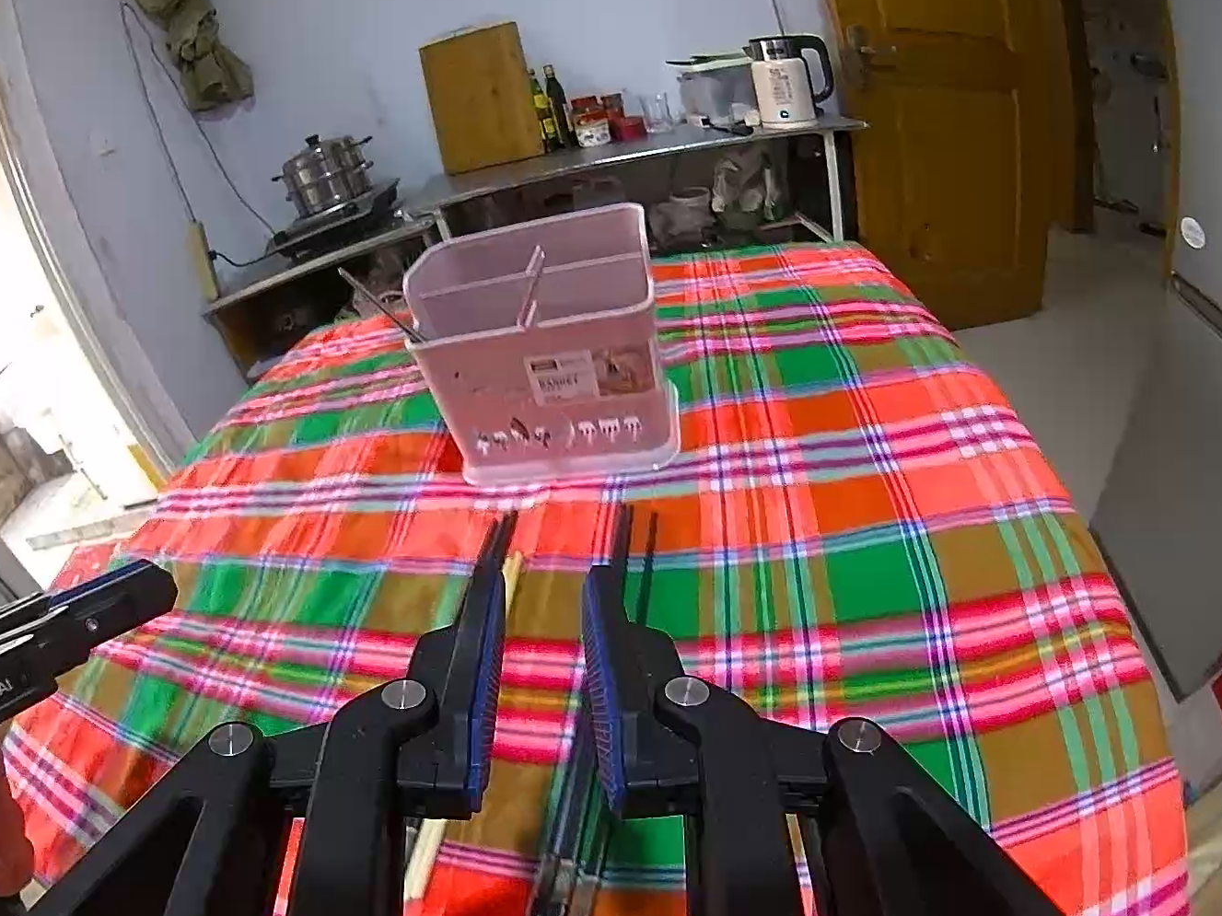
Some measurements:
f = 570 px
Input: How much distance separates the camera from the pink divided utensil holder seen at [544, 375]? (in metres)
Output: 0.32 metres
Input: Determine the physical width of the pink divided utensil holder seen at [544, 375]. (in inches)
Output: 5 inches
